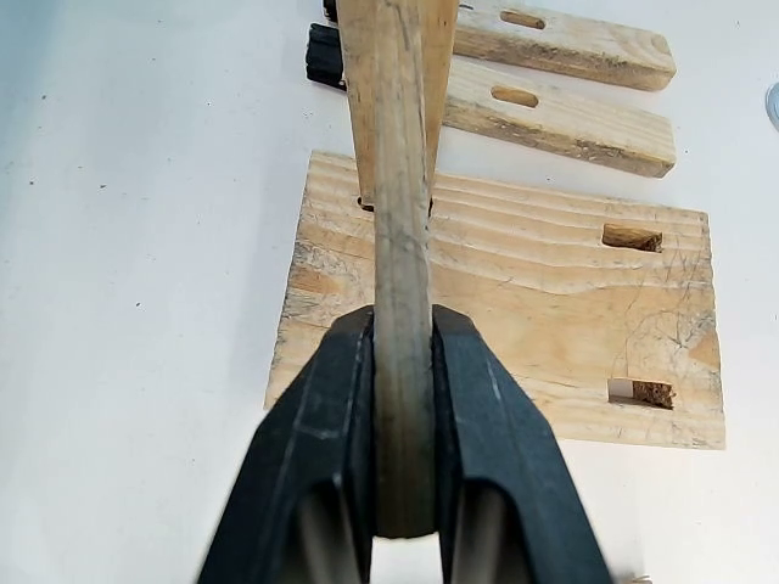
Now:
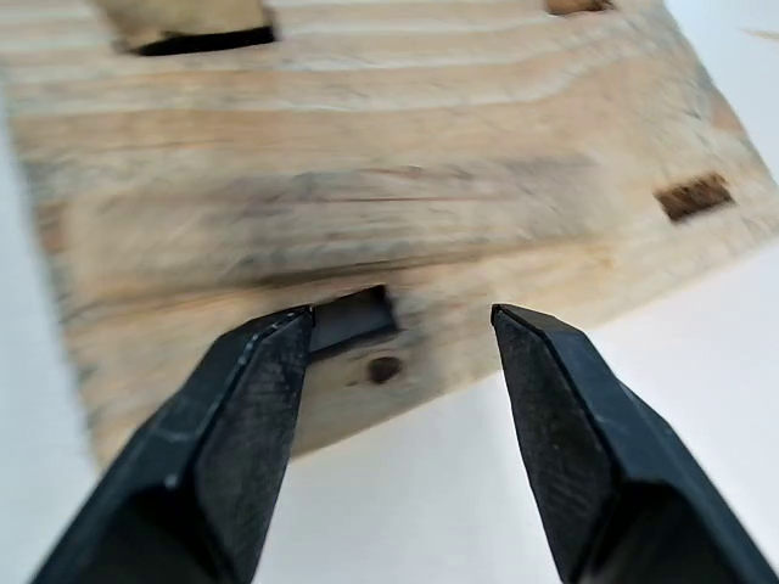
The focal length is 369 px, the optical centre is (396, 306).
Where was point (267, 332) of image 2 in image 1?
on the gripper
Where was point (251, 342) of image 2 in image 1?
on the gripper
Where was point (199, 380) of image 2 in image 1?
on the gripper
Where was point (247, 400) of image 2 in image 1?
on the gripper
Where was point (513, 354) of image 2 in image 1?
on the gripper
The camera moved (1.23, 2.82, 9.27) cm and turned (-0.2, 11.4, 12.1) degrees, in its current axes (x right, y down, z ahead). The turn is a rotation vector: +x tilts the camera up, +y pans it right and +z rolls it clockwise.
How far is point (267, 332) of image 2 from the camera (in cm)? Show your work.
Match in image 1: it moves with the camera, so can't triangulate
Depth by eye ≈ 7.3 cm
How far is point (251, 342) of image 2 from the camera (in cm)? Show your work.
Match in image 1: it moves with the camera, so can't triangulate
Depth by eye ≈ 6.9 cm
